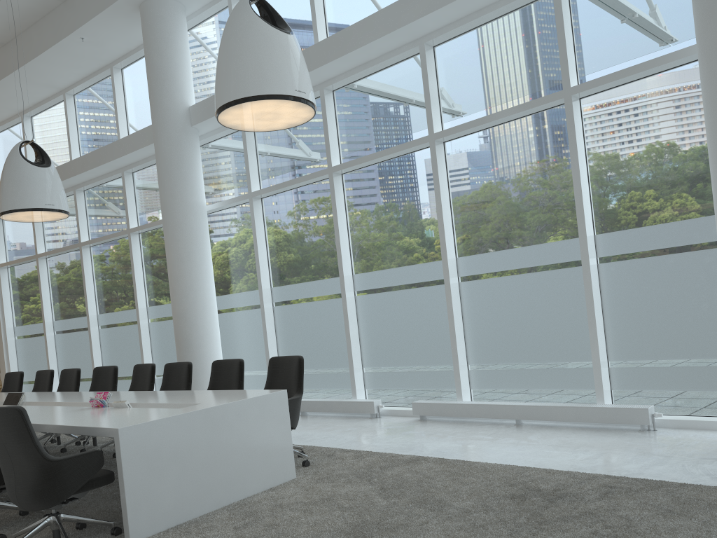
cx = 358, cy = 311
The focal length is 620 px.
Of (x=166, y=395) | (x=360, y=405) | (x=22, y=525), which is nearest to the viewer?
(x=22, y=525)

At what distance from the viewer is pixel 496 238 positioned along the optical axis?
6686mm

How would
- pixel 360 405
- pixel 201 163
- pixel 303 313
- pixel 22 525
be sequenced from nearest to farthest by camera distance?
pixel 22 525, pixel 360 405, pixel 303 313, pixel 201 163

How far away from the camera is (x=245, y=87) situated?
16.4ft

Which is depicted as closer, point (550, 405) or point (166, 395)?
point (166, 395)

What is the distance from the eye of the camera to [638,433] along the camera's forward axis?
211 inches

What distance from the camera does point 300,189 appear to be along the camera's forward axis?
28.2ft

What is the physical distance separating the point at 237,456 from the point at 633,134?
4462mm

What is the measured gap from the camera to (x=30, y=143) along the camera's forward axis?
8.57m

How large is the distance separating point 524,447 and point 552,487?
124cm

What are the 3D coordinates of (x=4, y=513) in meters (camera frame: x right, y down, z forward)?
(-2.82, 1.60, 4.95)

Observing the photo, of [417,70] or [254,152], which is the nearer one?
[417,70]

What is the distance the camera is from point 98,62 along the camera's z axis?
10.9 meters

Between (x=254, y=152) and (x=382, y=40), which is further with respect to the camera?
(x=254, y=152)

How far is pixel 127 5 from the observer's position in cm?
913

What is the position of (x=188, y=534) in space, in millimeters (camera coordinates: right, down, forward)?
(-1081, 1418, 3953)

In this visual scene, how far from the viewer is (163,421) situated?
4.15 meters

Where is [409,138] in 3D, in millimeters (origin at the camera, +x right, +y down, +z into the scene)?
(602, -2057, 7358)

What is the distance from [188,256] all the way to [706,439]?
6.87m

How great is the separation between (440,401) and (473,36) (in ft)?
13.1

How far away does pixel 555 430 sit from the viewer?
585 centimetres

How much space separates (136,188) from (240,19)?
6.60 metres

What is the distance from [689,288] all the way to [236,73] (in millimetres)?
4271
